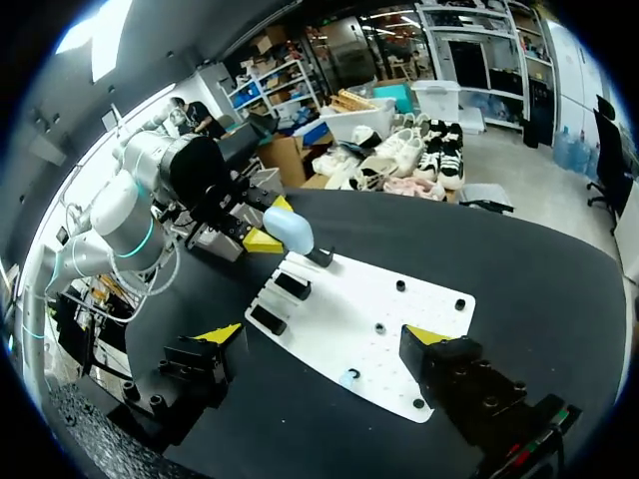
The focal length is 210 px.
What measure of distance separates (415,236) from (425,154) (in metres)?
0.632

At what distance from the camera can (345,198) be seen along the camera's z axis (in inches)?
16.90

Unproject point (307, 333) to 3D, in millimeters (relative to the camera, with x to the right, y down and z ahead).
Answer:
(-22, 109, 259)

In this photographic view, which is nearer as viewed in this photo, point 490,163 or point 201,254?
point 201,254

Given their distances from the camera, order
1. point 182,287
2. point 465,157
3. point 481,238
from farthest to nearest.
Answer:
point 465,157 → point 182,287 → point 481,238

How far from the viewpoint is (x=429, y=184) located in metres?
0.616

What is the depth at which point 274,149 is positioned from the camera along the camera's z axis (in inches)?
58.29

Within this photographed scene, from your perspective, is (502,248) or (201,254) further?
(201,254)

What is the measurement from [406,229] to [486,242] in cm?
13.4

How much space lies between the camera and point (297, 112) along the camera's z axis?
3.035 m

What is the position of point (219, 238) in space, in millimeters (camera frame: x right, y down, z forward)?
(-204, -25, 375)

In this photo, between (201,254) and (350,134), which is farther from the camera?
(350,134)

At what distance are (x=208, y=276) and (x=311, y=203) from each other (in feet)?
0.949

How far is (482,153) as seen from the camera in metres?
1.524

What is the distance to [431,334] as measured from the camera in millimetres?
83

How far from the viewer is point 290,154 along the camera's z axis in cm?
144.9

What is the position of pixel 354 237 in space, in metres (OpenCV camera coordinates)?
(0.052, -0.023, 0.349)

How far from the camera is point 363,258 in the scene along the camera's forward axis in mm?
314

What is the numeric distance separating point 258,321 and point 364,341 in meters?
0.148

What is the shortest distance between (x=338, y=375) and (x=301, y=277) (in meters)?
0.160

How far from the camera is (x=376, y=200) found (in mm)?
391

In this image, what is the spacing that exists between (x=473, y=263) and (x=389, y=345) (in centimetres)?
16.2

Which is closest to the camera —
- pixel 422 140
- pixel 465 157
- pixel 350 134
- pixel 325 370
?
pixel 325 370
